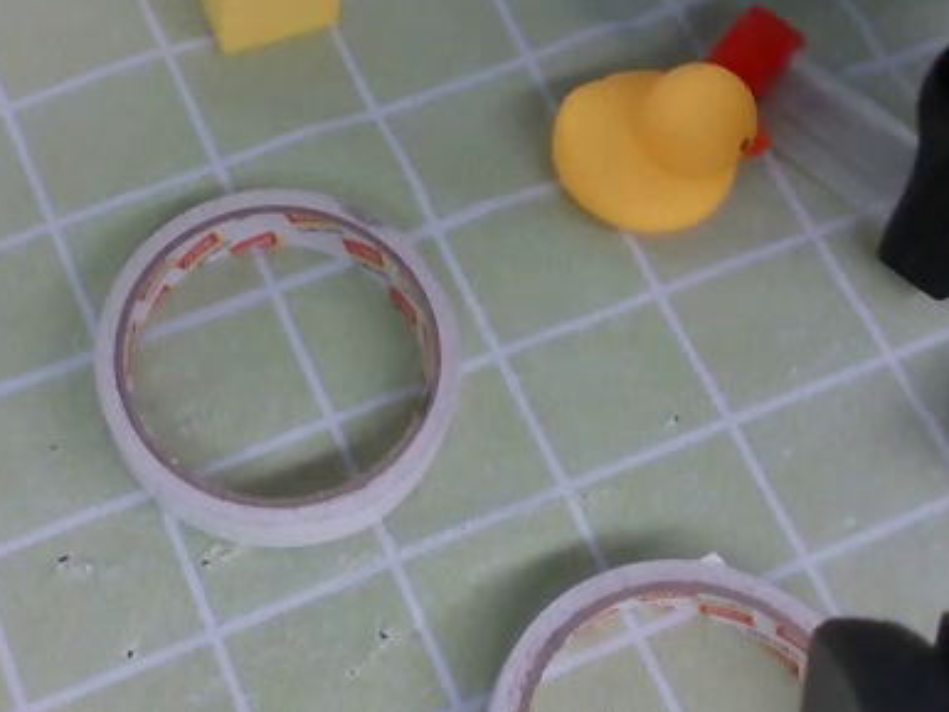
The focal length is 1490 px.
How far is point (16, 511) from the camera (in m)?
0.39
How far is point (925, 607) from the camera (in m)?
0.39
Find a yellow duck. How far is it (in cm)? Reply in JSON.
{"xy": [651, 146], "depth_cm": 40.6}
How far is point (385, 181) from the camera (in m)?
0.43
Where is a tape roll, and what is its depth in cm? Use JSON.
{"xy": [262, 220], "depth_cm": 41.0}
